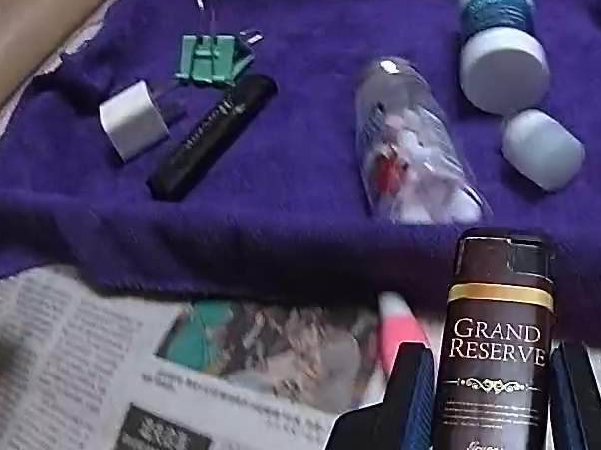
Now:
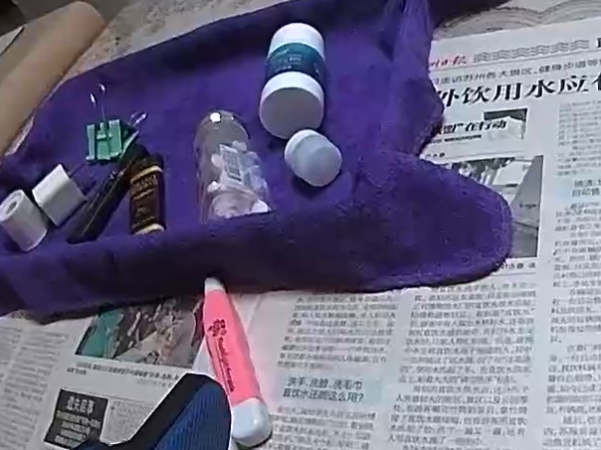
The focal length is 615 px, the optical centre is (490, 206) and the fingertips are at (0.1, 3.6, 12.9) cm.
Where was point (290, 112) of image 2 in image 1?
[512, 82]
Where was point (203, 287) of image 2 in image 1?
[378, 304]
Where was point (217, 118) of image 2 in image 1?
[393, 68]
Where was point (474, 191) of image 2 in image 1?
out of view
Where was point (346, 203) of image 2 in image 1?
out of view
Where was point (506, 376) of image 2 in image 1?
out of view
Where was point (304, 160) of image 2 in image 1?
[542, 154]
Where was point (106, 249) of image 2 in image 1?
[231, 224]
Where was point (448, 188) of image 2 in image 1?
out of view
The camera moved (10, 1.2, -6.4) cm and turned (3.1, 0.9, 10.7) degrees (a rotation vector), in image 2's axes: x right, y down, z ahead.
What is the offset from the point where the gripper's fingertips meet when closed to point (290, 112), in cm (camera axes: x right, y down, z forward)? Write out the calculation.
Match in image 1: (512, 82)
Lens distortion: small
Corrected for the turn = (512, 82) rotated by (-3.1, -0.9, -10.7) degrees = (482, 115)
Shift in x = 482 - 290 = 192 px
Pixels from centre = 482 - 490 = -8 px
Depth = (focal length × move right - pixels from centre × move ahead) / shift = (615 × 10 - (-8) × (-6.4)) / 192 = (6150 - 51.2) / 192 = 6098.8 / 192 = 31.8 cm
Right of the camera ≈ -10.9 cm
Down from the camera ≈ -5.1 cm
From the fingertips = (right, down, depth) - fingertips = (-10.9, -5.1, 31.8) - (0.1, 3.6, 12.9) = (-11.0, -8.7, 18.9) cm
Would closing now pinch that exact spot? no
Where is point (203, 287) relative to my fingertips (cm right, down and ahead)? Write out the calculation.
Match in image 1: (378, 304)
Lens distortion: too large to triangulate
Estimated depth ≈ 26.3 cm
Right of the camera ≈ -13.4 cm
Down from the camera ≈ 3.8 cm
From the fingertips = (right, down, depth) - fingertips = (-13.4, 3.8, 26.3) - (0.1, 3.6, 12.9) = (-13.5, 0.2, 13.4) cm
Would closing now pinch that exact spot? no
